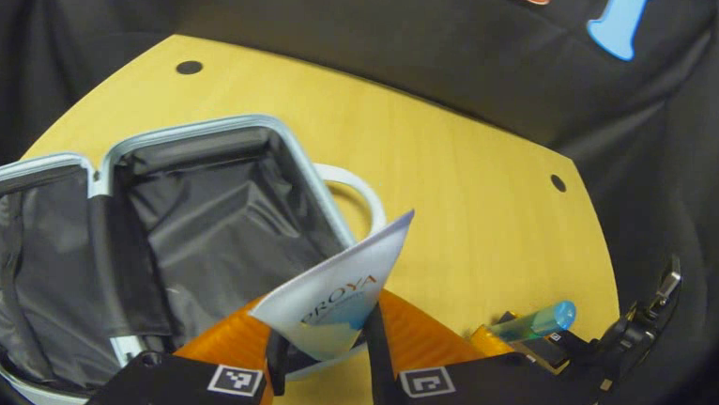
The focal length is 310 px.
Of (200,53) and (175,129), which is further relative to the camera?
(200,53)

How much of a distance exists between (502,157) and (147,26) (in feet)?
2.905

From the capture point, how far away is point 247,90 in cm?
46.4

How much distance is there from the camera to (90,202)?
19.9 cm

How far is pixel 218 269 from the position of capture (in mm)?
273

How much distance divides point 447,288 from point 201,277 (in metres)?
0.283

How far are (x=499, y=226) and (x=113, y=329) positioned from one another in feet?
1.666

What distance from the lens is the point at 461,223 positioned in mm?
426

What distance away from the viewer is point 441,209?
16.93 inches

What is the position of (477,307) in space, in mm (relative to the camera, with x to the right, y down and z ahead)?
(154, 158, 349)

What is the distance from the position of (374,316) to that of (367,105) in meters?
0.486

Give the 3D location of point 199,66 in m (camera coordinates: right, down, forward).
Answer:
(-0.314, -0.298, 0.472)

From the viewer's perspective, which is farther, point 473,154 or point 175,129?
point 473,154

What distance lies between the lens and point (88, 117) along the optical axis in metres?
0.326

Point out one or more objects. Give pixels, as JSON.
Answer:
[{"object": "pale suitcase", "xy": [43, 238]}]

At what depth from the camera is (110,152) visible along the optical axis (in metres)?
0.226

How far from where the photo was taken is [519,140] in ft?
2.067

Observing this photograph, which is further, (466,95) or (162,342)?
(466,95)
